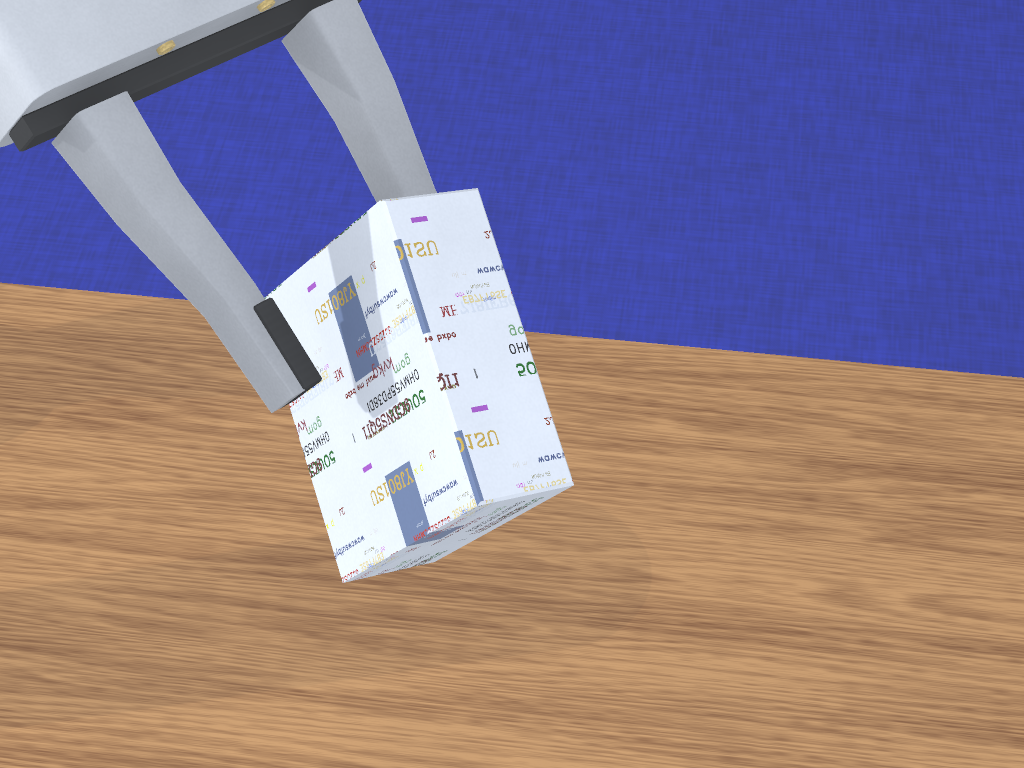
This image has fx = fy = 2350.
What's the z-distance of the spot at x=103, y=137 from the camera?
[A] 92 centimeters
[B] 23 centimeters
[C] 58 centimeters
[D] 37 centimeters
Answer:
C
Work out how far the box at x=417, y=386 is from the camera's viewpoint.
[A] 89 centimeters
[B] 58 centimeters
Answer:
B
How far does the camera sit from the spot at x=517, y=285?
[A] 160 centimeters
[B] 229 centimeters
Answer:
B
